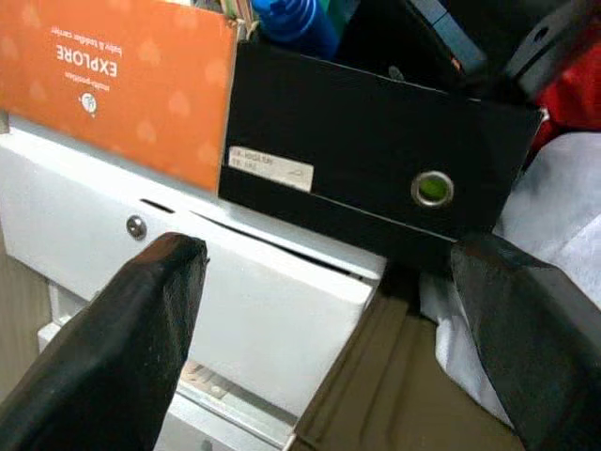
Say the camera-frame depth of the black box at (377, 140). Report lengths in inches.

9.4

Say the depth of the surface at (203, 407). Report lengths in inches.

18.1

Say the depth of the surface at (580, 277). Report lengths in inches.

8.6

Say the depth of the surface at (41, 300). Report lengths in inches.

19.8

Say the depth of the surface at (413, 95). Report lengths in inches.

8.7

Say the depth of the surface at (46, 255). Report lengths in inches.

15.9

